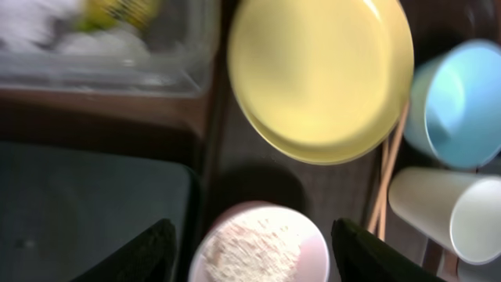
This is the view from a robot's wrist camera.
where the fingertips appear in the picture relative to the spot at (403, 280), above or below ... Above.
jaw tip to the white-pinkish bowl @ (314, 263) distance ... 18 cm.
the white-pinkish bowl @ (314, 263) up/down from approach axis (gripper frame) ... Down 14 cm.
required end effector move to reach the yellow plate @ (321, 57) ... Right 7 cm, then up 4 cm, then forward 19 cm.
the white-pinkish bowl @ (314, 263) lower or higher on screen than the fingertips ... Lower.
